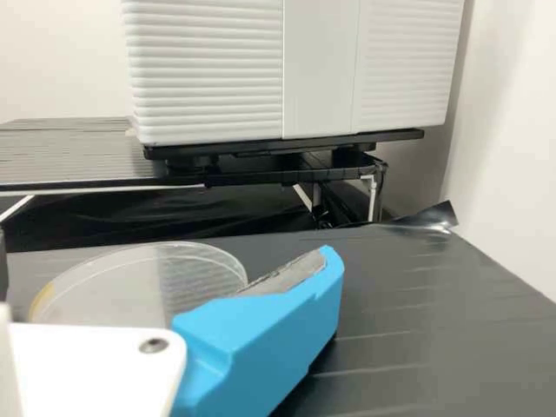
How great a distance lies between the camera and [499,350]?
0.14 metres

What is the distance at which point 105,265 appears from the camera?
201mm

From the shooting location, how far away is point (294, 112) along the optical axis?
358 mm

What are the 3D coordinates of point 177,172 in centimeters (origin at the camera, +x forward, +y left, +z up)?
(41.6, 10.6, 3.8)

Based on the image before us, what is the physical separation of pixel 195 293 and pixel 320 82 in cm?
24.6

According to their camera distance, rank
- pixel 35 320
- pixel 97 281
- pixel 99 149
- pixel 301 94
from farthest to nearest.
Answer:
pixel 99 149 > pixel 301 94 > pixel 97 281 > pixel 35 320

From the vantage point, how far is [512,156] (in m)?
0.36

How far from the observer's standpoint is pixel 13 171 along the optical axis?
42.5cm

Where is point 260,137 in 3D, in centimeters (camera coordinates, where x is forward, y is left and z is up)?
(35.9, 1.6, 6.4)

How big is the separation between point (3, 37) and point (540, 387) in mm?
1128

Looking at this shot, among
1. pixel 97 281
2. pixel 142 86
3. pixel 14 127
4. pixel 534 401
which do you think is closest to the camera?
pixel 534 401

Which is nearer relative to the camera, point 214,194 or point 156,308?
point 156,308

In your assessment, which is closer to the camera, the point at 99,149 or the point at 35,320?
the point at 35,320

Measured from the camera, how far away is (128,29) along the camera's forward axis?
0.30m

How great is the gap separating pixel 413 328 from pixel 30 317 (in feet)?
0.51

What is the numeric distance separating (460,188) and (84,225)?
618mm

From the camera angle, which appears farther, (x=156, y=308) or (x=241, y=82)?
(x=241, y=82)

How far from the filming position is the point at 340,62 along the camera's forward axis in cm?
35.5

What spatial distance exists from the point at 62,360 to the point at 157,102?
0.29 metres

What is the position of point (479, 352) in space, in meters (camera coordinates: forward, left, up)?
(0.138, -0.071, -0.051)

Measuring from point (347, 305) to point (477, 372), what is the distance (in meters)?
0.05

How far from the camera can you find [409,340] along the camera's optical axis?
14.5 centimetres

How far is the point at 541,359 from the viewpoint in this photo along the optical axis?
13.5 cm
